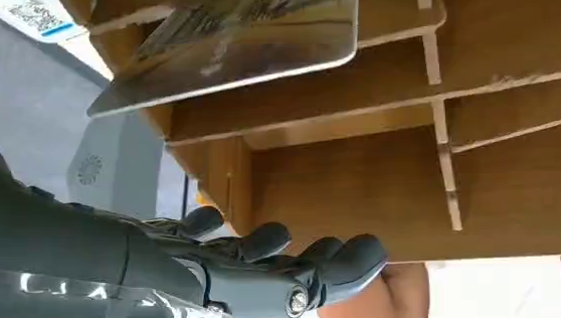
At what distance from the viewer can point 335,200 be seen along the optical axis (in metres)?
0.22

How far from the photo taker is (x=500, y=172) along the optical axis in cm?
19.8

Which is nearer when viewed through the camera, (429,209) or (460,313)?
(429,209)

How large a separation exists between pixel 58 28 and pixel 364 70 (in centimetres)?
15.9

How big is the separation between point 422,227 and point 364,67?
86 millimetres

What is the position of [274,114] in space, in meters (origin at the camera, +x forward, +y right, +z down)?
(0.161, -0.002, -0.017)

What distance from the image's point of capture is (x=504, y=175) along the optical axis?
197mm

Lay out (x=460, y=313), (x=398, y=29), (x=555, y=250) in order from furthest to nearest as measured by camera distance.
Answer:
(x=460, y=313) > (x=555, y=250) > (x=398, y=29)

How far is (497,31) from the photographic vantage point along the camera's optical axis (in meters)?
0.14

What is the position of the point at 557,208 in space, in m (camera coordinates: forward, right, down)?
(0.185, 0.114, 0.020)

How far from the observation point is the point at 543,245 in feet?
0.60

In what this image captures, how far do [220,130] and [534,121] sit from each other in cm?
10.9

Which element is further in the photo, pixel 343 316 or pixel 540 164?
pixel 343 316

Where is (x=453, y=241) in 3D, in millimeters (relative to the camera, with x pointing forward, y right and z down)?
(194, 75, 36)

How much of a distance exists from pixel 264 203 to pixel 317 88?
0.09 meters

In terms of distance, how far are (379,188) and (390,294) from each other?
21.18 inches

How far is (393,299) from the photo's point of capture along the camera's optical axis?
696 millimetres

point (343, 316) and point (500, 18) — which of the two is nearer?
point (500, 18)

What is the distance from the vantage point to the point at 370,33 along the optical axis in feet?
0.42

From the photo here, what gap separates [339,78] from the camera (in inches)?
6.17

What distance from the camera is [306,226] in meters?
0.22

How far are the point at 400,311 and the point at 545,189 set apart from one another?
21.69 inches

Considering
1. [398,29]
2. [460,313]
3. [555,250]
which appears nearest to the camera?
[398,29]
